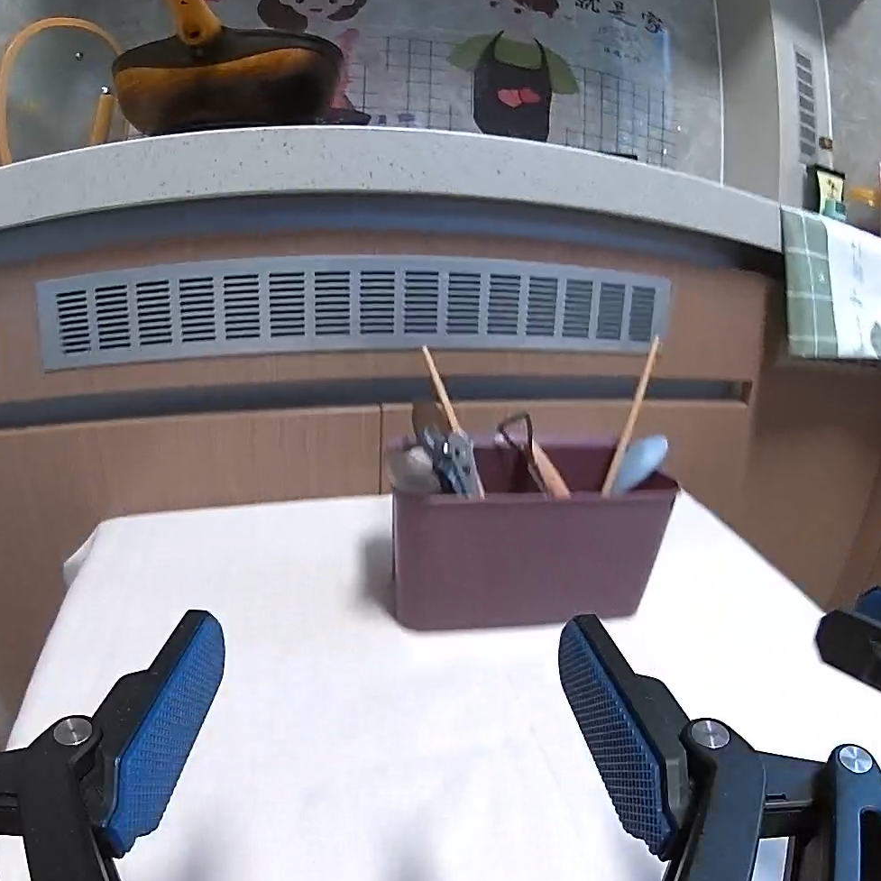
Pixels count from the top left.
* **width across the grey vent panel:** 79 millimeters.
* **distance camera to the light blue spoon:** 357 millimeters.
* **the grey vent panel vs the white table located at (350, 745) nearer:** The white table.
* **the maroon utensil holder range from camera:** 330 millimeters.
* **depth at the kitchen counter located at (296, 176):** 374 millimeters.
